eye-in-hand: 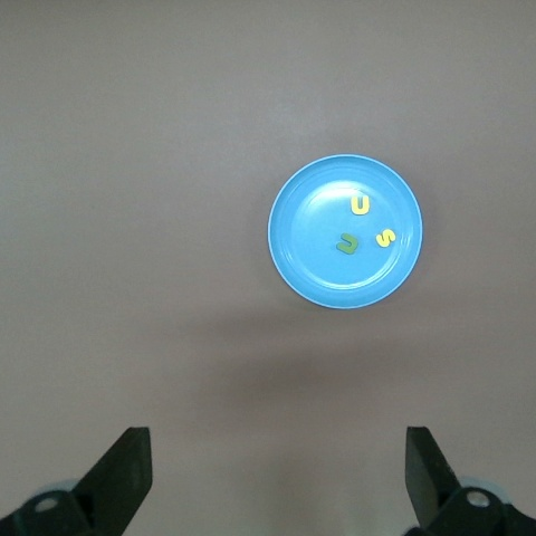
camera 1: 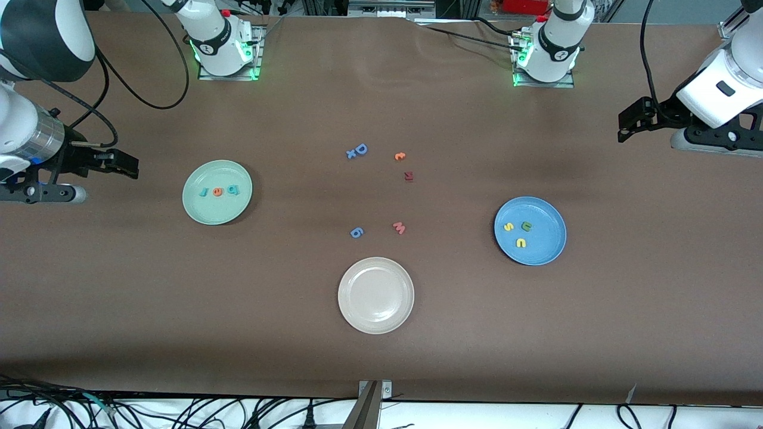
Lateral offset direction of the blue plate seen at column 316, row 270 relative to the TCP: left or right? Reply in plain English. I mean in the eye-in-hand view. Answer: Right, judging by the image.
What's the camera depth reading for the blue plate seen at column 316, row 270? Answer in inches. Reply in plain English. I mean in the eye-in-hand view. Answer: Roughly 22.7 inches.
